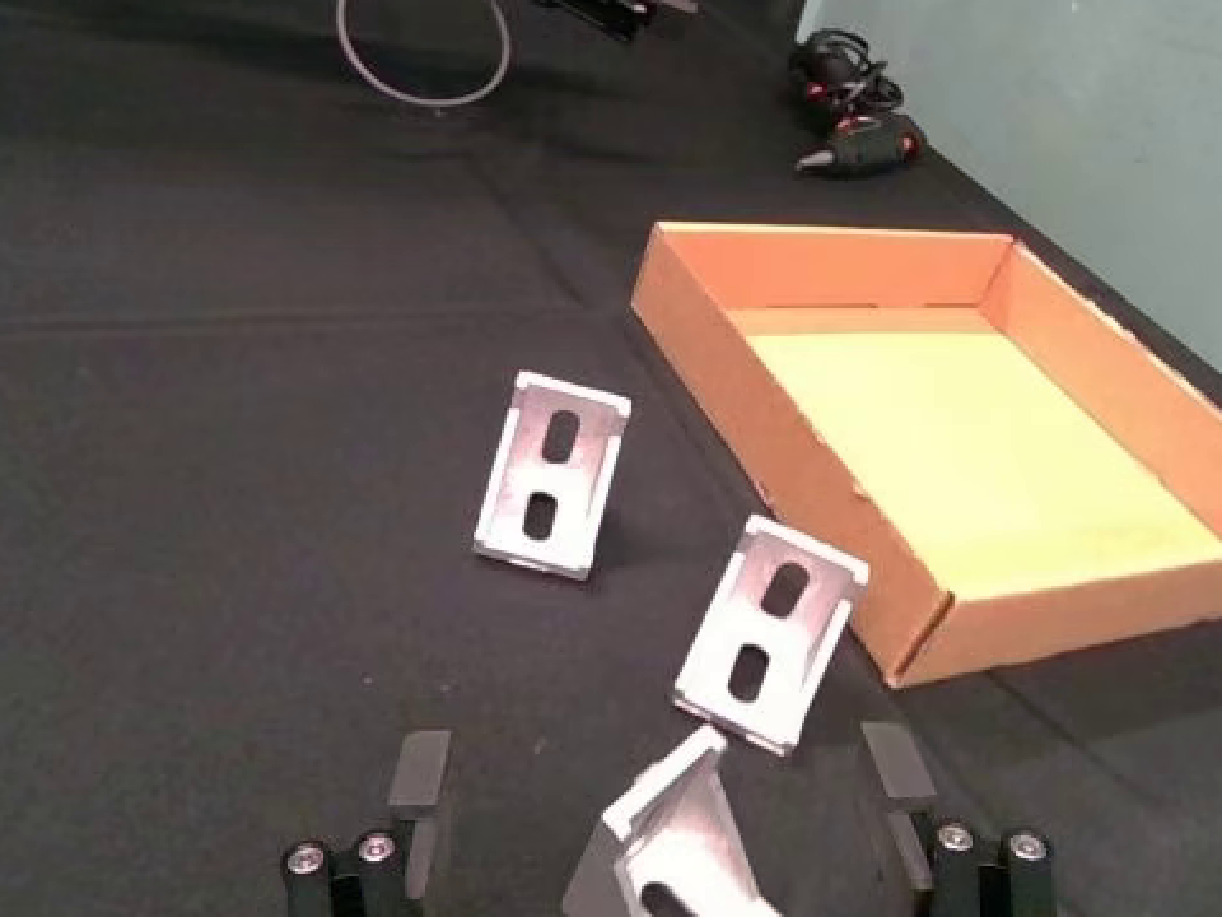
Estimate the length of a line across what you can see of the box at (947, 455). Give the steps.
Real span: about 23.0 cm
Opposite edges: (670, 223), (1156, 630)
Span in the image = sqrt((1156 - 670)^2 + (630 - 223)^2) = 634 px
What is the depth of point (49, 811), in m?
0.211
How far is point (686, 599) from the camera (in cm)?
30.3
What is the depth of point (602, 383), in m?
0.378
